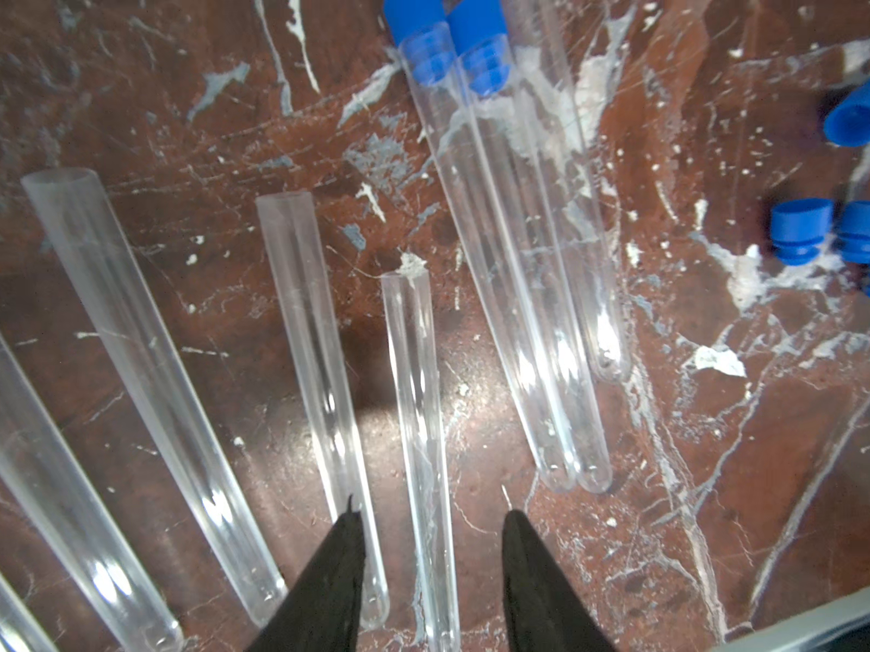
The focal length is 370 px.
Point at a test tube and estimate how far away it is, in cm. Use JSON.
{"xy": [293, 250], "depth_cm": 11.5}
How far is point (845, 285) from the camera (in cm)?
15.2
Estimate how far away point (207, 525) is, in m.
0.131
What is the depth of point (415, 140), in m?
0.115
